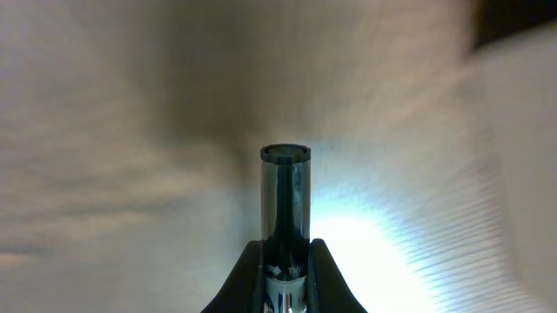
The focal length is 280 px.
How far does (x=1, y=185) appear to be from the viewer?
0.521ft

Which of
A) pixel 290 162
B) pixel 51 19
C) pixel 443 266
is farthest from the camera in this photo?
pixel 443 266

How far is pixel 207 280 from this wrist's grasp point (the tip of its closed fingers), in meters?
0.094

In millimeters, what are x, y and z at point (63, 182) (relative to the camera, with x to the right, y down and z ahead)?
(-123, 14, 159)

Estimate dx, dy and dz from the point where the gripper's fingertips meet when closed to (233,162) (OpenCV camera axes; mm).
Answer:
(-25, -31, 64)

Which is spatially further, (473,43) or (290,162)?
(473,43)

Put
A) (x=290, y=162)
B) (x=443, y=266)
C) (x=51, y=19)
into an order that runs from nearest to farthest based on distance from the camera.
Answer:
1. (x=290, y=162)
2. (x=51, y=19)
3. (x=443, y=266)

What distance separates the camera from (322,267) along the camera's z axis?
7.3 cm

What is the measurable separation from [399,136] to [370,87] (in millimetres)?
32

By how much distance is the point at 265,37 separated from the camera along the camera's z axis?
0.494ft

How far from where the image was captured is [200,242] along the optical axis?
0.541 feet

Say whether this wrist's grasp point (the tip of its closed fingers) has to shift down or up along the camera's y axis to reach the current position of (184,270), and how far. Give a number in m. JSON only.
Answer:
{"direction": "down", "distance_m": 0.034}

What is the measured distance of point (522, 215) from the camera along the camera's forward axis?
0.165 metres

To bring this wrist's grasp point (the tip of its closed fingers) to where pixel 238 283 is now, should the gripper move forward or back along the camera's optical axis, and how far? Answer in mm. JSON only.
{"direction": "back", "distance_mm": 30}

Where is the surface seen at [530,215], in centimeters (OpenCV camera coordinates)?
(14.8, 3.4, 16.5)

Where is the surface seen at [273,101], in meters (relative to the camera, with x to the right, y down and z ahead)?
(-0.004, -0.031, 0.155)

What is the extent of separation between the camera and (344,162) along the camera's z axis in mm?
160

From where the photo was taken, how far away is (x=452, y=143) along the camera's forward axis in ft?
0.523

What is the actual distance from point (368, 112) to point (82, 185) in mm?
167

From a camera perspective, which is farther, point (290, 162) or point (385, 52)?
point (385, 52)

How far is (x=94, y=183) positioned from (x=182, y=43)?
9.3cm

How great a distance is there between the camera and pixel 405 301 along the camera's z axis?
0.172m

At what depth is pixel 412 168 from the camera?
161 mm

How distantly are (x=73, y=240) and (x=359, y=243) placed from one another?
0.168 m

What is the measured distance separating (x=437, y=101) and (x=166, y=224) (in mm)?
169

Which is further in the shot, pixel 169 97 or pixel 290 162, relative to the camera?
pixel 169 97

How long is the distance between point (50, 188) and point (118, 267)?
6.0 cm
